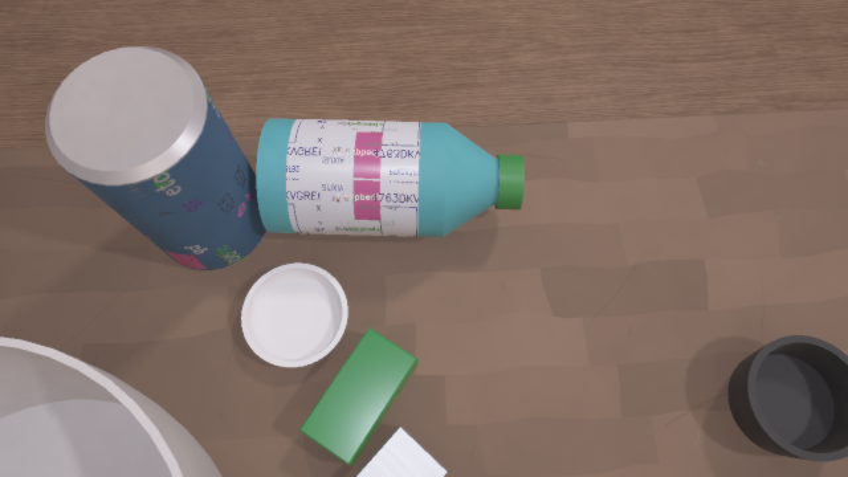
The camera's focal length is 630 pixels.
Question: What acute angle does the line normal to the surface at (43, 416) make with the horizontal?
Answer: 90 deg

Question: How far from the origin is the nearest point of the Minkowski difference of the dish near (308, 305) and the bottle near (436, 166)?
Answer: 17 millimetres

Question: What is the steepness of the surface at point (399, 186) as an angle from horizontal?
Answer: 32 deg

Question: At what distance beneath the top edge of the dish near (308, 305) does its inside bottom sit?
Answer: 9 millimetres

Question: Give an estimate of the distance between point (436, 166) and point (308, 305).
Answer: 108 millimetres

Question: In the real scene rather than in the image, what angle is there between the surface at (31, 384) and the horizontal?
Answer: 80 deg

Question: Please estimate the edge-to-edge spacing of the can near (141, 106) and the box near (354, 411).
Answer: 84 millimetres

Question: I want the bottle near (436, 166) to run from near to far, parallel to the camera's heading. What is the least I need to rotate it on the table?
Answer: 88 deg

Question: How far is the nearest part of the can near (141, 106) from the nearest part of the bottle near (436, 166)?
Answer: 6 millimetres

